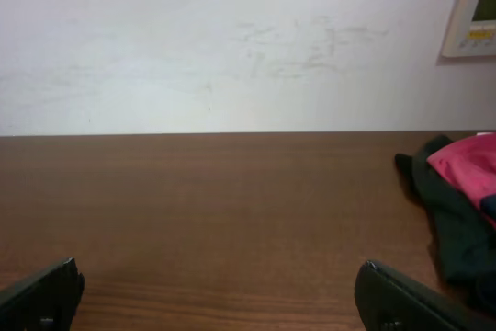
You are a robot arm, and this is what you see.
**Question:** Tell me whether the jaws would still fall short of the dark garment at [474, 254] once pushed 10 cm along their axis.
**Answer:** yes

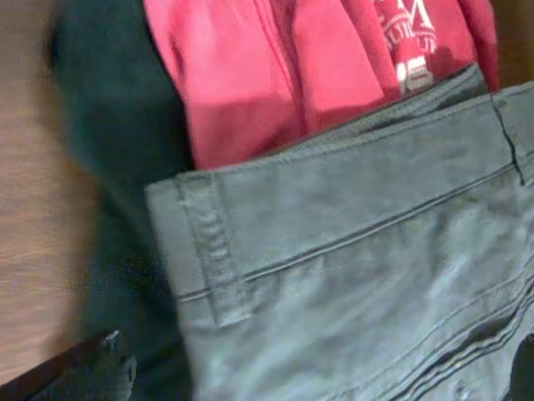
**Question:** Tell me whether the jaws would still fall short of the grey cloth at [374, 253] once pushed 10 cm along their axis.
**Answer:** no

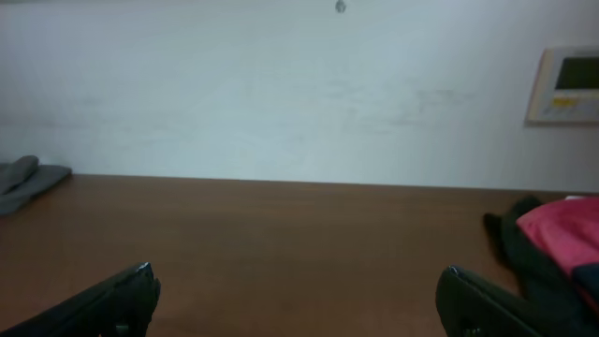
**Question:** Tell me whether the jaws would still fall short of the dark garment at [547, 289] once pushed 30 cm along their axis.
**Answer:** no

